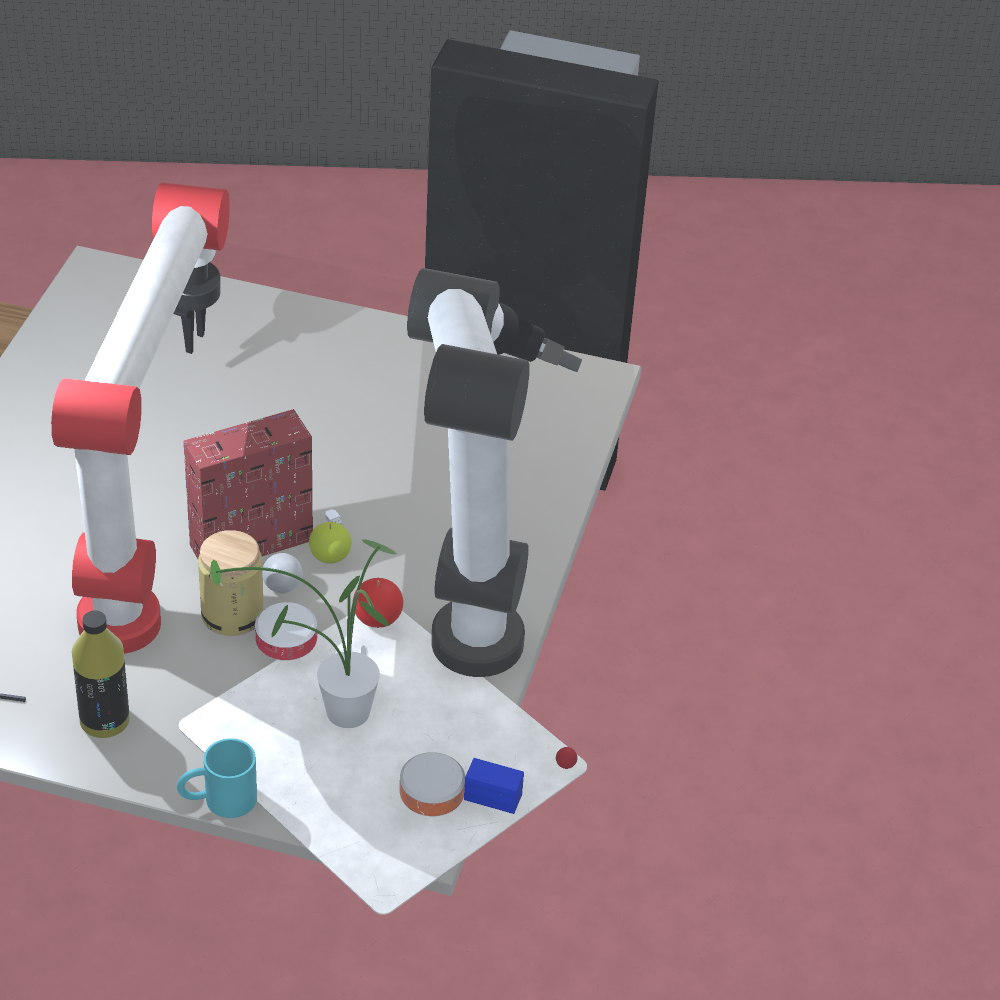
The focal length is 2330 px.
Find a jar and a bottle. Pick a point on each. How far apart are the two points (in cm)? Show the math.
Jar: pixel (235, 588), depth: about 315.8 cm
Bottle: pixel (100, 678), depth: about 300.5 cm
Difference across the image: about 19.2 cm
Depth difference = 315.8 - 300.5 = 15.3 cm
Straight-line distance = sqrt(difference across the image^2 + depth difference^2) = sqrt(19.2^2 + 15.3^2) = 24.6 cm
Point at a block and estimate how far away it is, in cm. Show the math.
Pixel: (493, 785)
Edge pixels: (465, 777), (521, 793)
Size in the image = sqrt((521 - 465)^2 + (793 - 777)^2) = 58 px
True size: about 7.6 cm
Distance = focal length * true size / size in the image = 2330 * 7.6 / 58 = 305.3 cm
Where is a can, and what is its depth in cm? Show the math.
Pixel: (432, 784)
Edge pixels: (400, 784), (464, 784)
Size in the image = 464 - 400 = 64 px
True size: about 8.3 cm
Distance = focal length * true size / size in the image = 2330 * 8.3 / 64 = 302.2 cm
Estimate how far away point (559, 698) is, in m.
4.238
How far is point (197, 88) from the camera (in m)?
5.243
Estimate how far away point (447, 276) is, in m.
3.182
